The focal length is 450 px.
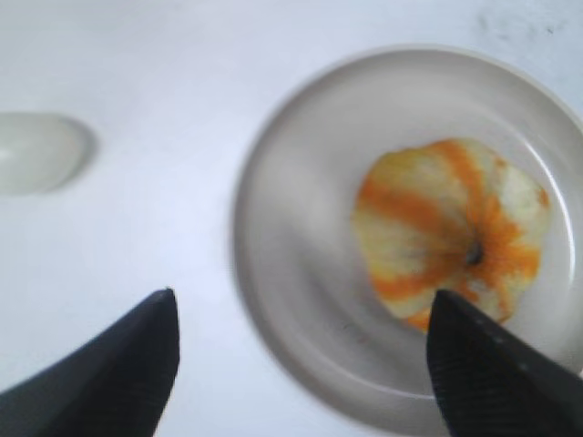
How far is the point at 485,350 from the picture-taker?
88mm

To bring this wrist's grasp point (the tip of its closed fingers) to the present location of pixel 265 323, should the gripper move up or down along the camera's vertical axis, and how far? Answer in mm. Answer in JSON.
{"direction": "down", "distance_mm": 37}

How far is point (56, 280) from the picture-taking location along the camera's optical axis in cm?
27.6

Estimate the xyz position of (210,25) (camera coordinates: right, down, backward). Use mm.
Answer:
(-52, -114, -288)

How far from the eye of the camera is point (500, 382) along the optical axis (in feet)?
0.268

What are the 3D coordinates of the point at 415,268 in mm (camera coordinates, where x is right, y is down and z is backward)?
(74, 39, -269)

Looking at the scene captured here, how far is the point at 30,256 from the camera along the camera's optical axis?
0.277 m

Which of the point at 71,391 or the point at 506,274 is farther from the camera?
the point at 506,274

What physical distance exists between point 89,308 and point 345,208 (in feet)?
0.550

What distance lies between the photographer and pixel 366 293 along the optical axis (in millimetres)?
274

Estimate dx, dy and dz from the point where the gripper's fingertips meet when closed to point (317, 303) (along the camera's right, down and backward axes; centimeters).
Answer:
(1.3, 2.5, -15.2)

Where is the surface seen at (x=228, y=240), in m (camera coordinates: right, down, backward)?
(-0.039, 0.023, -0.278)

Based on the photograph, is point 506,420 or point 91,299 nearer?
point 506,420

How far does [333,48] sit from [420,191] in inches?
4.18

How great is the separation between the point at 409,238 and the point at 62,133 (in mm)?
224

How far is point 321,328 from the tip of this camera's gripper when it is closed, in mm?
158

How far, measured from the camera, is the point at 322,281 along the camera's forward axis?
0.895 ft

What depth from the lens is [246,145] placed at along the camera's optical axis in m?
0.283

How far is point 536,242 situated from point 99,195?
26.7cm

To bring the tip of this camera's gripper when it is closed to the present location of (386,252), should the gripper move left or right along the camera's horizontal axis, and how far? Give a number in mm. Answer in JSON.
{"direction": "right", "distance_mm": 55}

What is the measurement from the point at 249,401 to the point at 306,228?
0.110m

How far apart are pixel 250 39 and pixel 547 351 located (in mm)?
266

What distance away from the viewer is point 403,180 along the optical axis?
0.890 ft

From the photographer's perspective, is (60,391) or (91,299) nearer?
(60,391)

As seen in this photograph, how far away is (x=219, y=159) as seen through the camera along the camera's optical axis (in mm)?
282
